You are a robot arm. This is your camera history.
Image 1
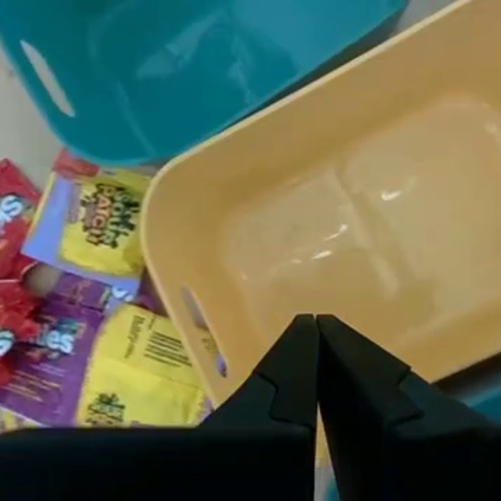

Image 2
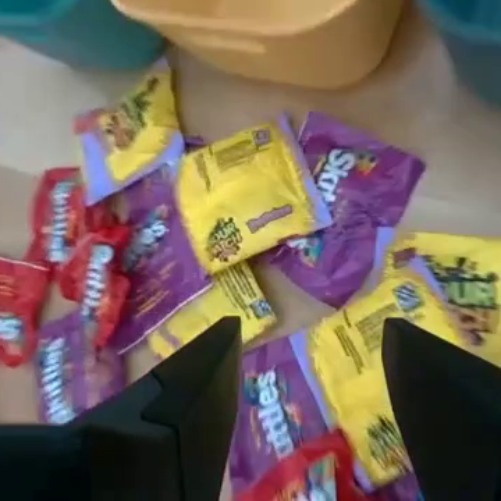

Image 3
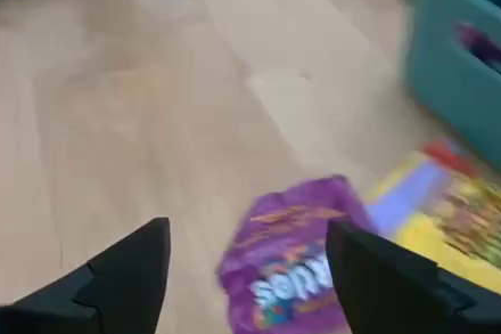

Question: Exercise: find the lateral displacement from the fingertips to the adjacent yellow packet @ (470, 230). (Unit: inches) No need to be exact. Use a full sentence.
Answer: Lining my fingers up with the adjacent yellow packet @ (470, 230) takes a sideways move of 4 inches right.

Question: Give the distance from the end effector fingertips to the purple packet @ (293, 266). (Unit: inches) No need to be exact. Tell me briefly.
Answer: The purple packet @ (293, 266) sits 3 inches from the gripper's fingertips.

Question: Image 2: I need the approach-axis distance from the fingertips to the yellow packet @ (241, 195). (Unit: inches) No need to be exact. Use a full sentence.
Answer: The forward distance from the fingertips along the gripper's pointing direction to the yellow packet @ (241, 195) is 6 inches.

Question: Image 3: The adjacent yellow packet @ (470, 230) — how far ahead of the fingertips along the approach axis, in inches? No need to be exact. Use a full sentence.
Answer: The approach depth from the fingertips to the adjacent yellow packet @ (470, 230) is about 2 inches.

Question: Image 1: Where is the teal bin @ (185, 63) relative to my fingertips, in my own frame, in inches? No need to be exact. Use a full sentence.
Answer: To touch the teal bin @ (185, 63), the robot must shift its gripper 3 inches left, 3 inches up and 8 inches forward.

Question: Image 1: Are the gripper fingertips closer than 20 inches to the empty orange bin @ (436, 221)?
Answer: yes

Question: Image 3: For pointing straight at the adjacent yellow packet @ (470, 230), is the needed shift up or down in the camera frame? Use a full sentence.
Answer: In the wrist camera frame, the gripper points at the adjacent yellow packet @ (470, 230) by going down.

